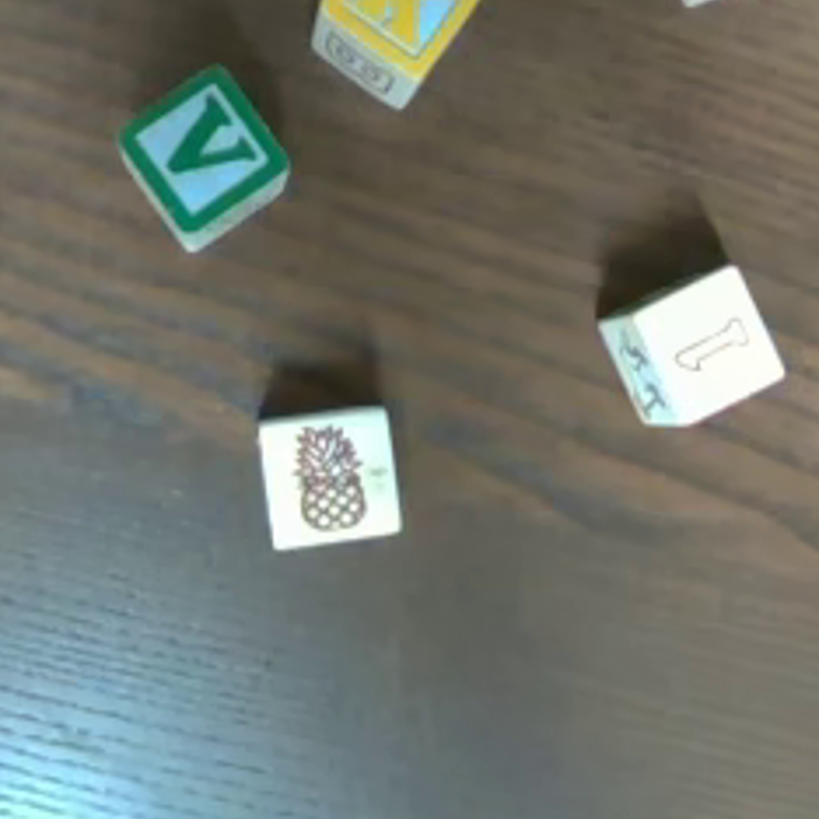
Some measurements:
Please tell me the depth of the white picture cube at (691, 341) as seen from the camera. about 27.4 cm
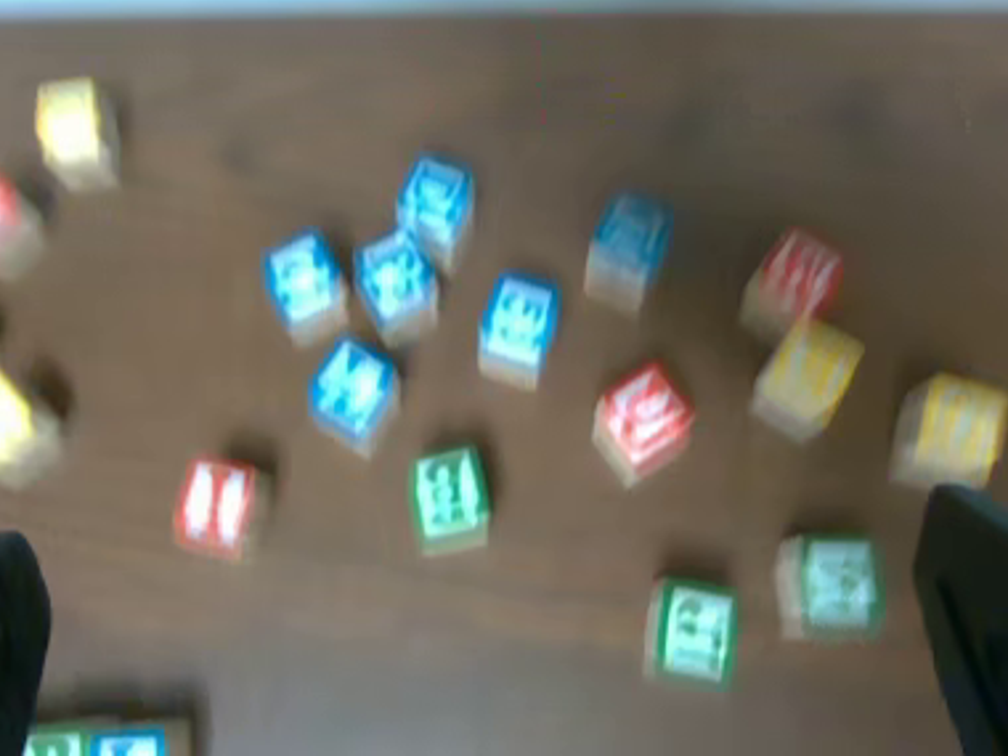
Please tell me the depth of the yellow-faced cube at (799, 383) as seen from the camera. about 37.4 cm
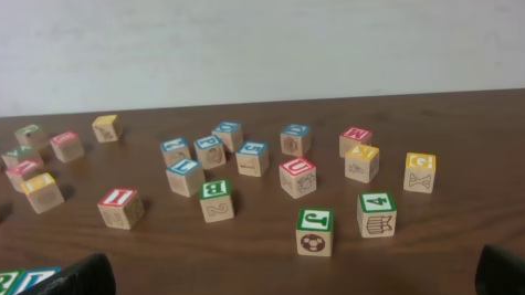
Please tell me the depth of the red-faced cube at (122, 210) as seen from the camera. about 35.7 cm
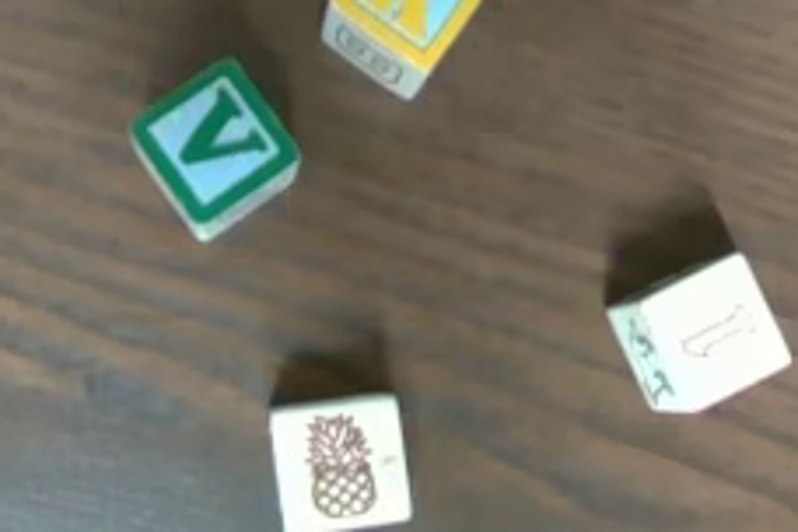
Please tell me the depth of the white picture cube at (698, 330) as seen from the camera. about 27.7 cm
